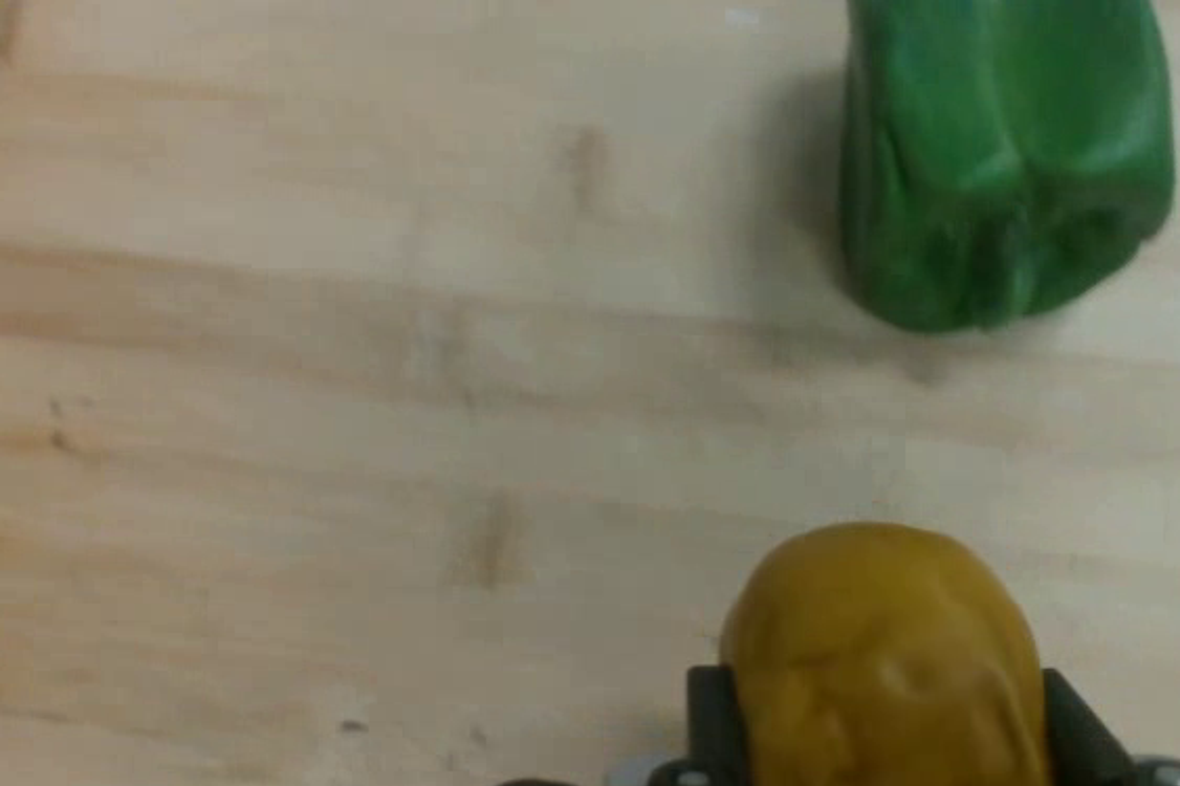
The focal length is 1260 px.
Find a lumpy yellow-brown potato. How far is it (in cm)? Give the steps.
Position in the image: (891, 703)
Edges: (749, 748), (1043, 713)
Apparent size = √((1043 - 749)² + (748 - 713)²) = 296 px
True size ≈ 3.7 cm
Depth = focal length · true size / apparent size = 1260 · 3.7 / 296 = 15.8 cm
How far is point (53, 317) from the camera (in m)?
0.311
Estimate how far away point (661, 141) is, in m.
0.322
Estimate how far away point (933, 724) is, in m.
0.152
